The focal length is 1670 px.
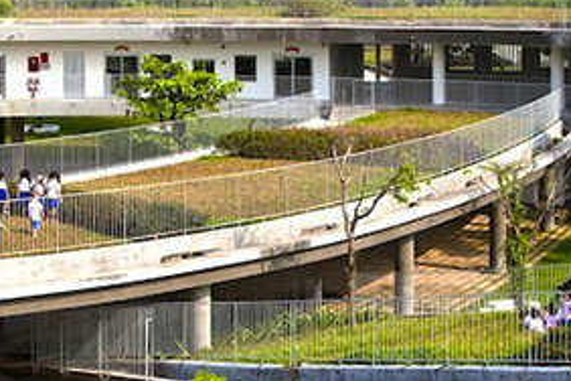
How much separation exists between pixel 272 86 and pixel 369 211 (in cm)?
2207

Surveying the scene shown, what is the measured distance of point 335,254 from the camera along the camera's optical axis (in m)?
33.7

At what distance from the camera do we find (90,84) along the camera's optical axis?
51981 mm

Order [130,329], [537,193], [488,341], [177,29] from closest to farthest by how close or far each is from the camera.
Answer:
[488,341], [130,329], [537,193], [177,29]

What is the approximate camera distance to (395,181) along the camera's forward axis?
33138 mm

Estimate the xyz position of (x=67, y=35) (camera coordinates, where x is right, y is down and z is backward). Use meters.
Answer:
(-6.61, -4.72, -50.71)

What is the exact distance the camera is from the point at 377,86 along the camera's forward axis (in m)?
51.7

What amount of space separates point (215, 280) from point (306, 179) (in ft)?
12.2

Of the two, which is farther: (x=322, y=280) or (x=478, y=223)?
(x=478, y=223)

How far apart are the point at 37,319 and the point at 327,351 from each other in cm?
675

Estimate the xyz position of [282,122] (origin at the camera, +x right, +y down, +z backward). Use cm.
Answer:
(-9, -179, -4441)

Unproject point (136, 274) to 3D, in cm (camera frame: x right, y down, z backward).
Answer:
(-261, 147, -2924)

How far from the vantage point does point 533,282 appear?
2904 centimetres

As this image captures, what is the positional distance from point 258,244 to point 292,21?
71.4 feet

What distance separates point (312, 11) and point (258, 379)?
28401 mm

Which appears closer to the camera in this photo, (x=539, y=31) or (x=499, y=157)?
(x=499, y=157)

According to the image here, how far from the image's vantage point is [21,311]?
90.3 ft

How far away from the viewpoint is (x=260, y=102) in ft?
162

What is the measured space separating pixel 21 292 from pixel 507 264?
582 inches

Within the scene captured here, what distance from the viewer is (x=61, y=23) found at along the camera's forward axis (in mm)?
50956

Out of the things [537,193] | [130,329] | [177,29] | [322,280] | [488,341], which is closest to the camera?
[488,341]

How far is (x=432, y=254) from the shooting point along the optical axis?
42239 mm

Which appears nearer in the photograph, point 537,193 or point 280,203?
point 280,203
